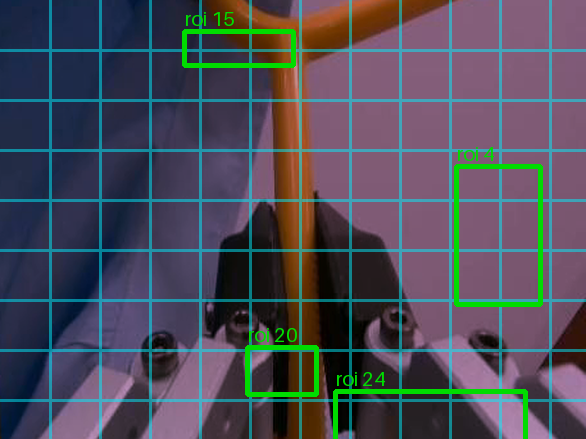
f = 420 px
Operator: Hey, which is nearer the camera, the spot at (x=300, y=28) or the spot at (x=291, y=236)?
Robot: The spot at (x=291, y=236).
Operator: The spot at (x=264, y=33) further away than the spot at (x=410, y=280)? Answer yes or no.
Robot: No.
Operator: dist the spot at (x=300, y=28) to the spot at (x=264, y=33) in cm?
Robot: ~1.2 centimetres
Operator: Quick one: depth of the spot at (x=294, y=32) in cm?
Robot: Close to 14.2 centimetres.
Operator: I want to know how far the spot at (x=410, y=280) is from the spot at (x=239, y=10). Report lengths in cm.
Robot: Roughly 57.7 centimetres.
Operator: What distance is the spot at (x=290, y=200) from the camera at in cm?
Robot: Around 12.3 centimetres.
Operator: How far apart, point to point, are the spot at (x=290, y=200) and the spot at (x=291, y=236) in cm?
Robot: I'd say 0.9 centimetres.
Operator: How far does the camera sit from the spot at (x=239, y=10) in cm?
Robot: 14.5 centimetres, roughly.
